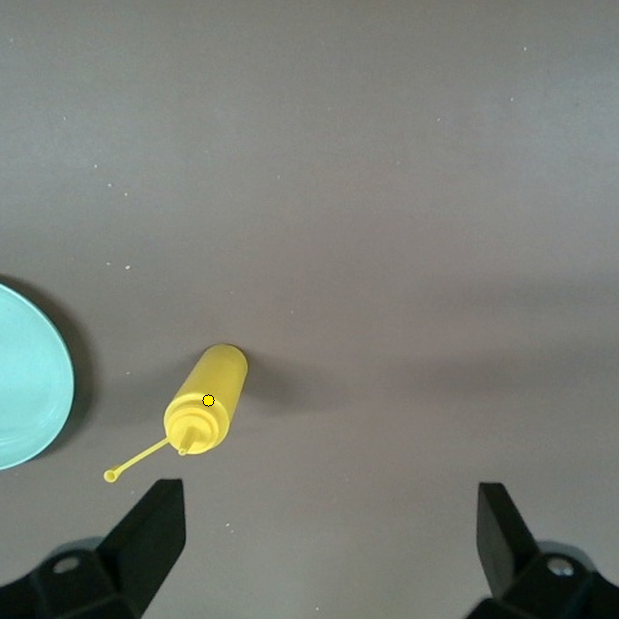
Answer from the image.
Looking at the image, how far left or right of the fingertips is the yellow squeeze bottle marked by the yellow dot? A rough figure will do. 109 millimeters to the left
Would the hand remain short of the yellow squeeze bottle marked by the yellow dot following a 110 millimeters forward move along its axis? Yes
